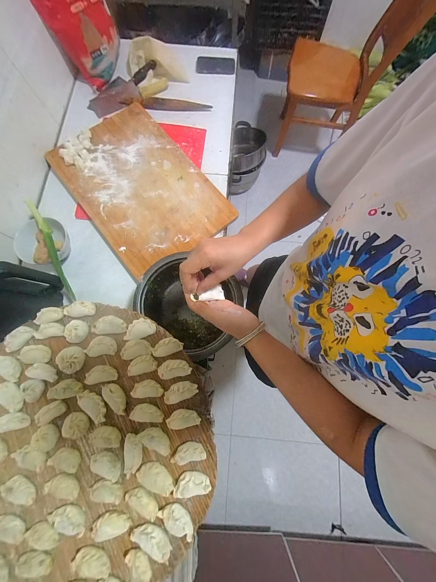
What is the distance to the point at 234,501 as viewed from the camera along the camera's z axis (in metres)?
1.116

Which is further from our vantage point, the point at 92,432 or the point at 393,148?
the point at 92,432

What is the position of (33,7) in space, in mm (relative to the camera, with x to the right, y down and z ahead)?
(-563, -862, 637)

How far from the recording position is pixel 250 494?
1116 millimetres

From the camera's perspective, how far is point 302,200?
34.6 centimetres

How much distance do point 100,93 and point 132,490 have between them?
1.218m

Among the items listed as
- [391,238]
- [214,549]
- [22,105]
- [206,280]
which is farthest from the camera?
[214,549]

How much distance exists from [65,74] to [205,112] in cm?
51.6

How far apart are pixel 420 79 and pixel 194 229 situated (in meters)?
0.519

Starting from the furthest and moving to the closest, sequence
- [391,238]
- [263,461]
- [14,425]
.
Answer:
[263,461], [14,425], [391,238]

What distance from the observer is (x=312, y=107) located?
1.276 meters

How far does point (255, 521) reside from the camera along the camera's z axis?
1.092m

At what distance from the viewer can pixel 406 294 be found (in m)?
0.189

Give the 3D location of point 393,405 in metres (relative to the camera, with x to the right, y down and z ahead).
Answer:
(0.170, 0.110, 0.203)

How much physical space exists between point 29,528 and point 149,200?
761 millimetres

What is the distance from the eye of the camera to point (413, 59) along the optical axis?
1629 mm

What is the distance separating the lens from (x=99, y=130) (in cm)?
73.4

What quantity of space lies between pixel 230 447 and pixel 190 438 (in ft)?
3.239

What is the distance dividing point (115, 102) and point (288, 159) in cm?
123.0

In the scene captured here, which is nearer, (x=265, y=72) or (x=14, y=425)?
(x=14, y=425)

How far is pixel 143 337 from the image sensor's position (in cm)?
40.9

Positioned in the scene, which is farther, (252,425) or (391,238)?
(252,425)

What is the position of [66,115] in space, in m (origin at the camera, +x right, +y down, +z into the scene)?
(-0.569, -0.658, 0.786)
